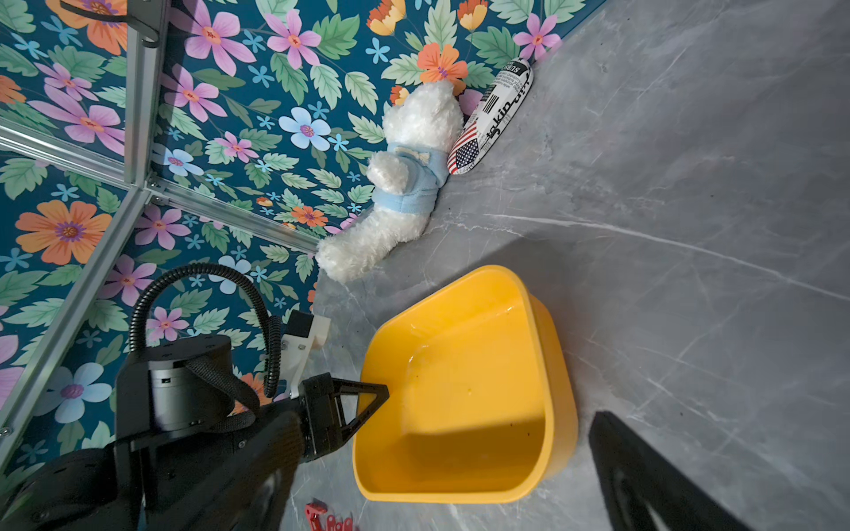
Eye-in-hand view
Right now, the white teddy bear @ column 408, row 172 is 0.334 metres from the gripper tips.
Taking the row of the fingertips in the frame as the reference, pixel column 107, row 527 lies below it.
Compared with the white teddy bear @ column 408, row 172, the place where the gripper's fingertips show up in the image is lower.
